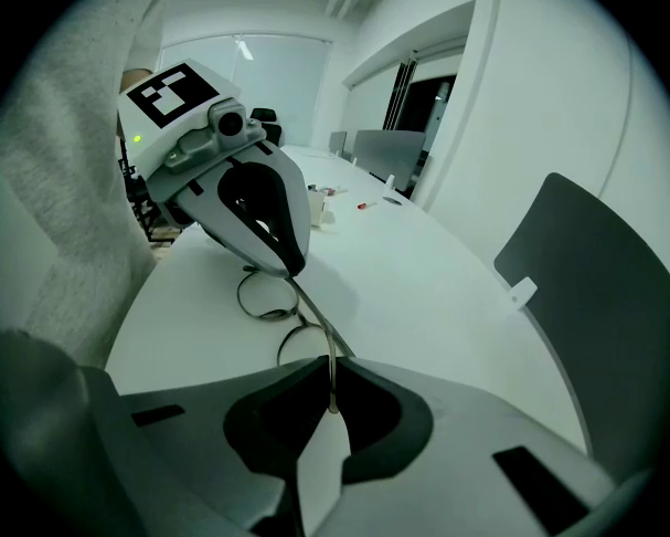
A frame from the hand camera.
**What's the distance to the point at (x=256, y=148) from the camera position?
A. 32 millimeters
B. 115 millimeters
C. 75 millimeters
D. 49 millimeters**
B

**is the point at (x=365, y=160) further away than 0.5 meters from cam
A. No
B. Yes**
B

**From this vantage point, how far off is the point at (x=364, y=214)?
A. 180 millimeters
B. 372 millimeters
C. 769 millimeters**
B

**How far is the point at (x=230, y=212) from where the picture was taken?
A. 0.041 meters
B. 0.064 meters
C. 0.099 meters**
C

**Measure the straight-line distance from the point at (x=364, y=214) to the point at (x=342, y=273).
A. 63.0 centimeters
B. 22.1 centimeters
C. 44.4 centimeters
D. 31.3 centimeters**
B

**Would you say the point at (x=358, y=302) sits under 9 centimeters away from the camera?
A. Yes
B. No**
B

